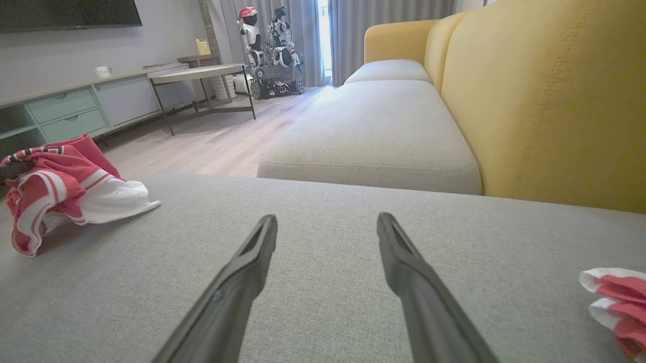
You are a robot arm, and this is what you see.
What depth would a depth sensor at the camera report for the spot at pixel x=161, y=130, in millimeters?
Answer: 2282
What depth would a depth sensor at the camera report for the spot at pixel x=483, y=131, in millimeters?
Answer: 594
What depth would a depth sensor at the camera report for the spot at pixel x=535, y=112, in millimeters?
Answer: 413
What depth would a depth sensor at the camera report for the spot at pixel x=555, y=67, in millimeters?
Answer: 370
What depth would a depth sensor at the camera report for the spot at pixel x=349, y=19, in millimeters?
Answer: 3168
